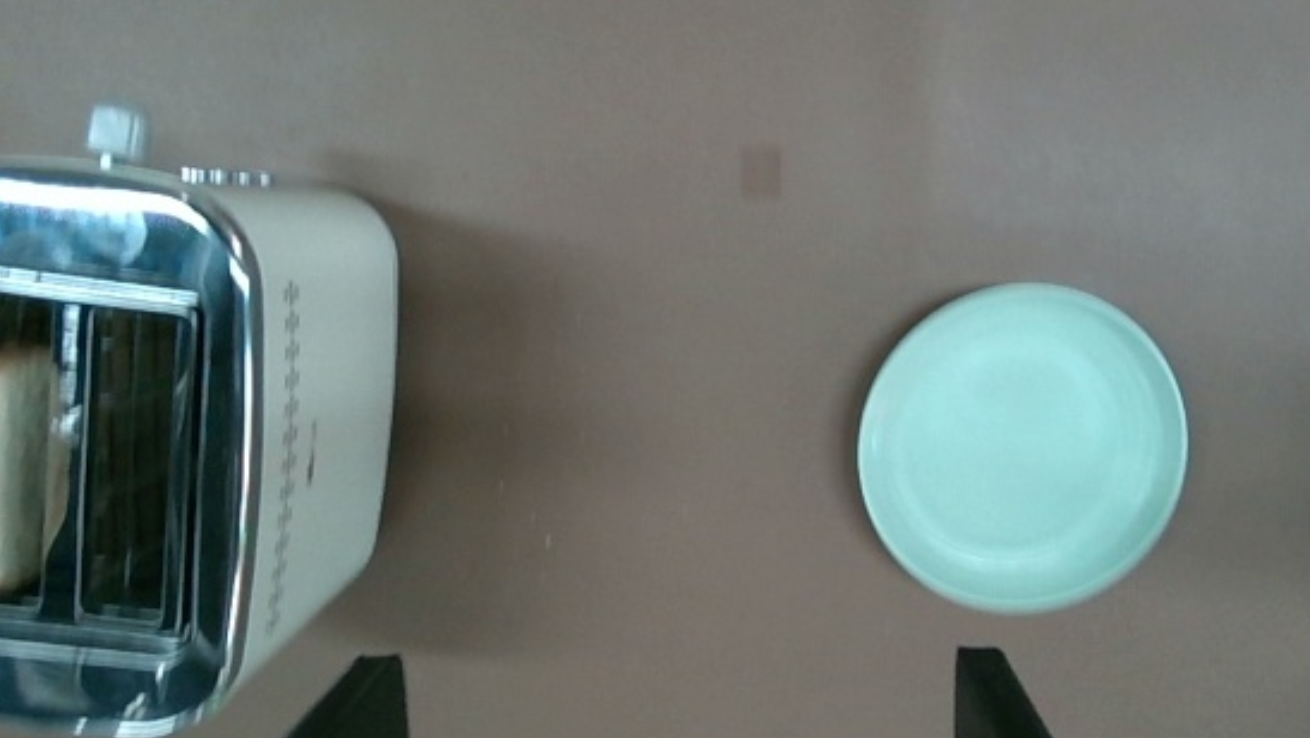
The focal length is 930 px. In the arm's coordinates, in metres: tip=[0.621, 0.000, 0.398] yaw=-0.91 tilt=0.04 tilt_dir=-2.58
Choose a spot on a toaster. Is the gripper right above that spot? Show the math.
Toaster: at (307, 410)
Where the gripper would land: (731, 337)
Offset right in the picture: about -0.201 m
Offset up in the picture: about -0.011 m
Picture right, in the arm's axes = (cos(yaw), sin(yaw)) = (cos(-0.91), sin(-0.91)) = (0.614, -0.790)
Picture up, in the arm's axes = (-sin(yaw), cos(yaw)) = (0.790, 0.614)
Move = offset right * picture right + offset up * picture up = -0.201 * (0.614, -0.790) + (-0.011) * (0.790, 0.614) = (-0.132, 0.152) m
Goal = tip + move = (0.621, 0.000) + (-0.132, 0.152) = (0.489, 0.152) m
Distance to move = sqrt((-0.132)^2 + 0.152^2) = 0.201 m
Lined up (within 0.02 m)? 0.201 >= 0.02, so no
